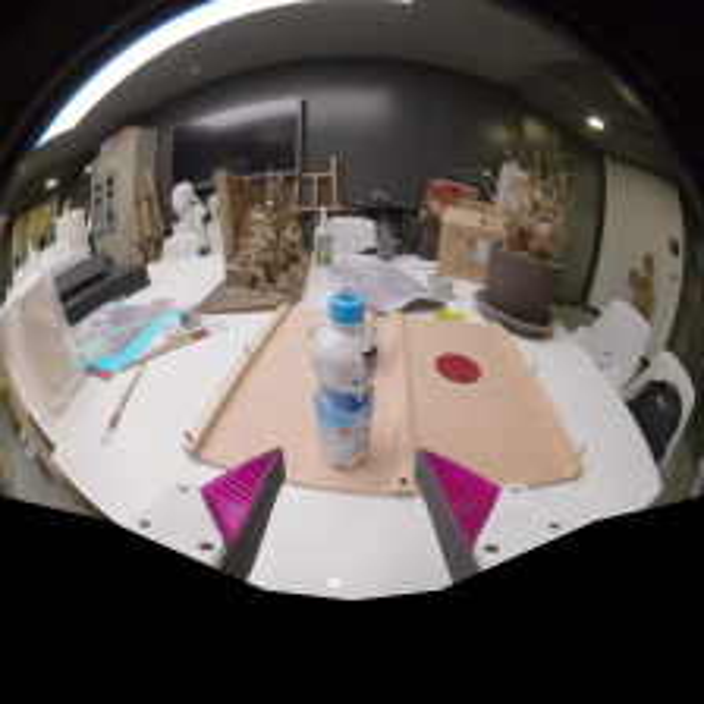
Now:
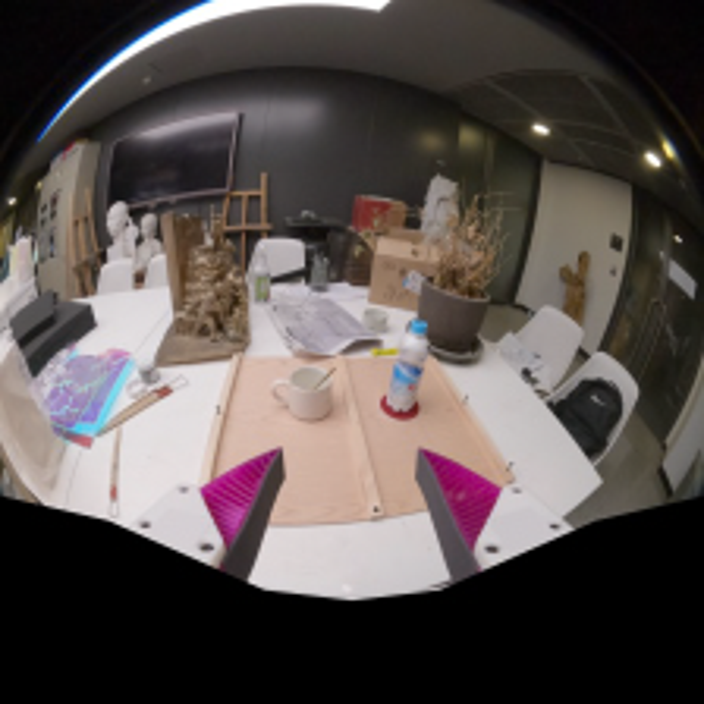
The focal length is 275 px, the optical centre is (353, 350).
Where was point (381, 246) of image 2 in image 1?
[449, 214]
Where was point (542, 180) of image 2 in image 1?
[606, 179]
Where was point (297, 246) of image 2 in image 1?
[368, 225]
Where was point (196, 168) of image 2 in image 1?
[263, 151]
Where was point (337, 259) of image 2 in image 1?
[410, 241]
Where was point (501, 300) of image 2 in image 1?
[574, 301]
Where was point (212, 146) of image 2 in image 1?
[277, 131]
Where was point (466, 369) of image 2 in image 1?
[537, 343]
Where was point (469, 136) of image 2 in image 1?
[534, 129]
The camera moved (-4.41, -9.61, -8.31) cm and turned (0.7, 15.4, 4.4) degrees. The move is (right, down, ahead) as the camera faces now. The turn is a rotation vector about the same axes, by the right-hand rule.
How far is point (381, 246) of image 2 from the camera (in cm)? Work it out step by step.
In image 1: (449, 214)
Lens distortion: too large to triangulate
Depth ≈ 103.2 cm
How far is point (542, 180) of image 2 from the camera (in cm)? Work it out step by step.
In image 1: (606, 179)
Lens distortion: too large to triangulate
Depth ≈ 279.0 cm
